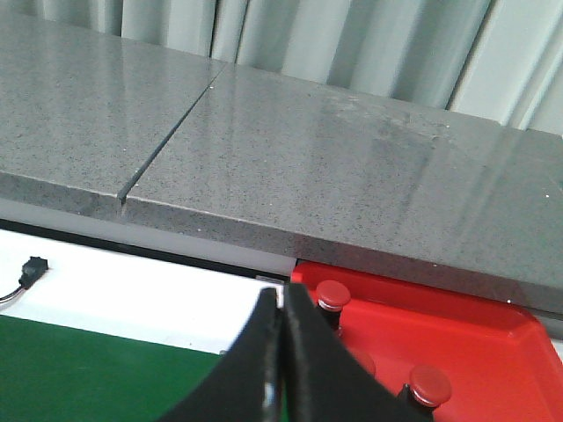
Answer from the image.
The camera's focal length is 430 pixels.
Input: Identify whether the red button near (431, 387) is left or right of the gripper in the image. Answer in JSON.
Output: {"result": "right"}
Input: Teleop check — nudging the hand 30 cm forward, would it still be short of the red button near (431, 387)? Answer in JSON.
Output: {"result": false}
